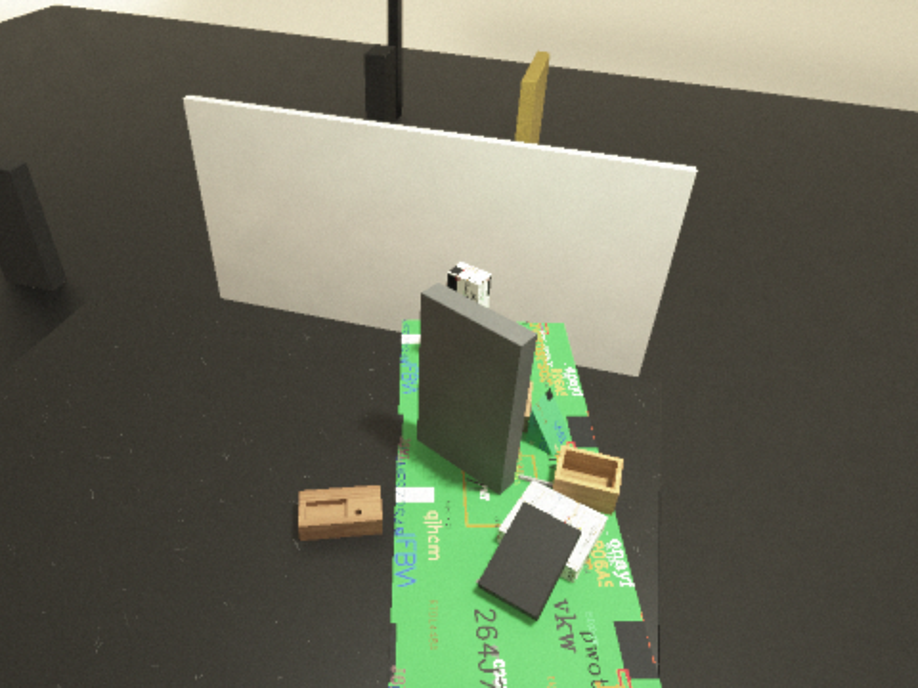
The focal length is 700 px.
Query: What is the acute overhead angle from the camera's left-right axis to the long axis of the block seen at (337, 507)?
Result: 8°
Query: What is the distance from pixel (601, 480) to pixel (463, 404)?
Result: 22 centimeters
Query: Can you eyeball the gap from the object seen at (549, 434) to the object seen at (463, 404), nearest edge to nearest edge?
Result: 7 centimeters
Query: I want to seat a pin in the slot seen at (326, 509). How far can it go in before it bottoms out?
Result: 1 centimeter
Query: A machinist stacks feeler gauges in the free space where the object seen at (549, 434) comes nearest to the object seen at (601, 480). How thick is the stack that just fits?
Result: 2 centimeters
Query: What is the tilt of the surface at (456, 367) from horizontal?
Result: 90°
